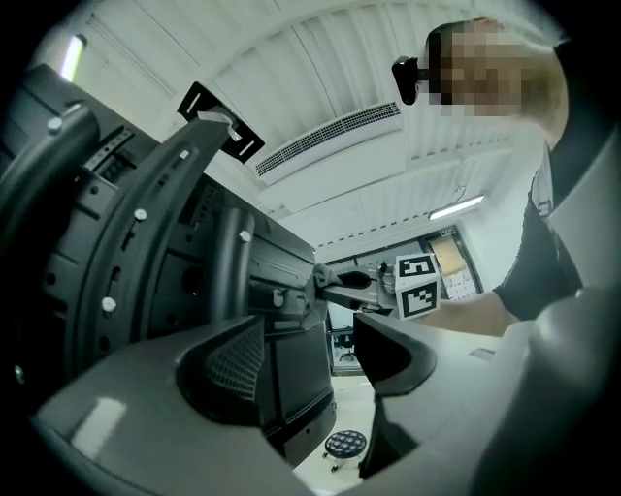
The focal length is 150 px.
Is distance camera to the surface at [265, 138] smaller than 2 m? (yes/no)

Yes

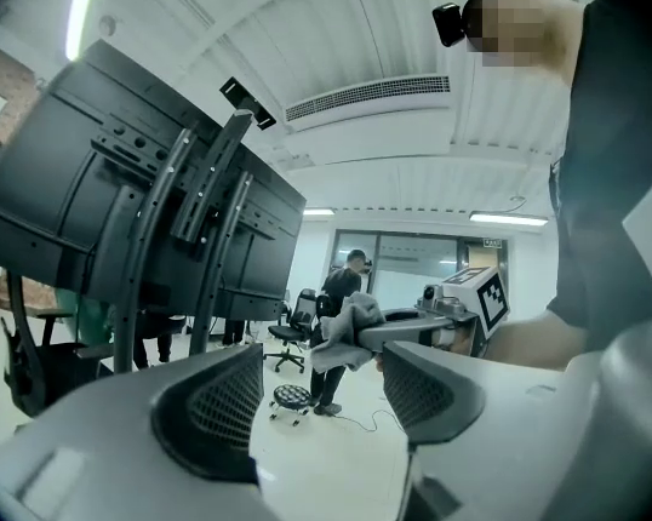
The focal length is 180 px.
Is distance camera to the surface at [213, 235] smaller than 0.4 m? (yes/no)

No

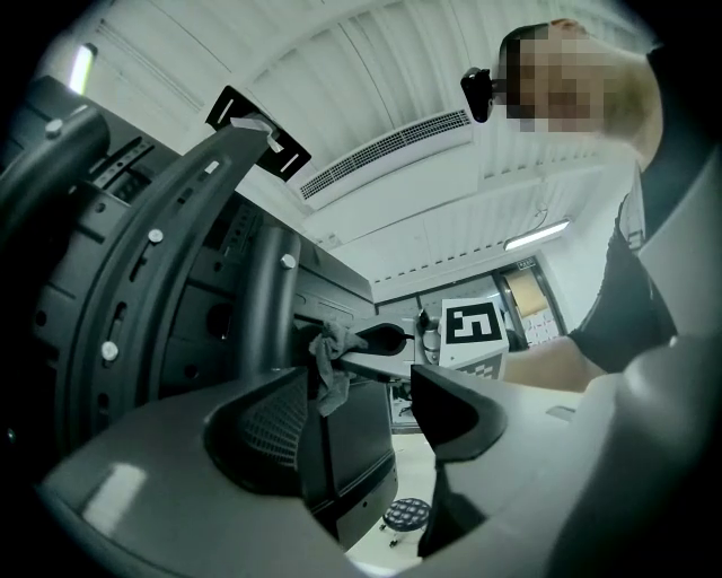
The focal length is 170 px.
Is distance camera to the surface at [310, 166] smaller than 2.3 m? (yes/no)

Yes

